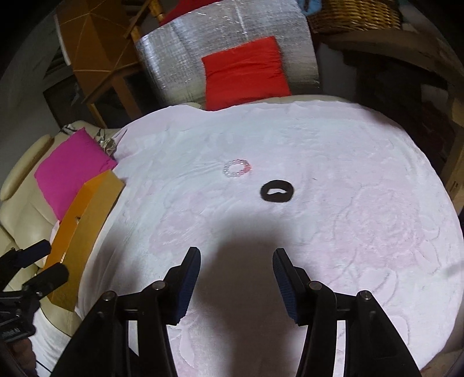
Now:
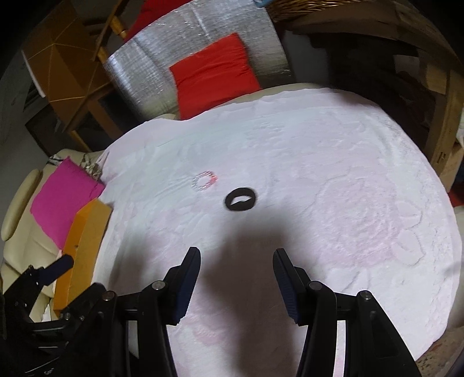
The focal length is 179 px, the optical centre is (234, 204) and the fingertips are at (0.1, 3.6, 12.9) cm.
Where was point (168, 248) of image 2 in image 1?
[191, 231]
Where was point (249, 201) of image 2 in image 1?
[287, 194]
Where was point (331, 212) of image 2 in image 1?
[365, 215]
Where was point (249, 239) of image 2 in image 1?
[286, 231]
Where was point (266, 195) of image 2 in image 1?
[303, 192]
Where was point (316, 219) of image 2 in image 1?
[353, 220]
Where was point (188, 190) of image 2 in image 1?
[218, 174]
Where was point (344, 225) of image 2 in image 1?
[377, 229]
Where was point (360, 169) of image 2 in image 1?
[391, 182]
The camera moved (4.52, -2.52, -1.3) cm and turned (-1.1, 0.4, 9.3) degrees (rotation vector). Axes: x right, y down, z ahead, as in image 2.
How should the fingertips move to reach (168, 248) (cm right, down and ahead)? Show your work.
Match in image 1: (191, 231)
Lens distortion: too large to triangulate
Depth by eye ≈ 25.3 cm
Right of the camera ≈ -10.0 cm
Down from the camera ≈ 6.7 cm
Offset = (right, down, depth) − fingertips = (-10.0, 6.7, 25.3) − (0.1, 3.6, 12.9) = (-10.1, 3.1, 12.4) cm
Is that point where the fingertips would close? no
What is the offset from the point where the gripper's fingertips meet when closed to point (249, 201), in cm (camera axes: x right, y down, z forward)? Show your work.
Match in image 1: (287, 194)
Lens distortion: small
With the camera's turn undone = (287, 194) rotated by (1.1, -0.4, -9.3) degrees = (283, 182)
Parallax in x = 283 − 249 = 34 px
Pixels from centre = 283 − 234 = 49 px
Depth = (focal length × move right − pixels from centre × move ahead) / parallax = (179 × 4.52 − 49 × (-1.3)) / 34 = (809.08 − (-63.7)) / 34 = 872.78 / 34 = 25.7 cm
Right of the camera = (x − centre x) × depth / focal length = (249 − 234) × 25.7 / 179 = 2.2 cm
Down from the camera = (y − centre y) × depth / focal length = (201 − 204) × 25.7 / 179 = -0.4 cm
Offset = (right, down, depth) − fingertips = (2.2, -0.4, 25.7) − (0.1, 3.6, 12.9) = (2.1, -4.0, 12.8) cm
Is that point where the fingertips would close? no
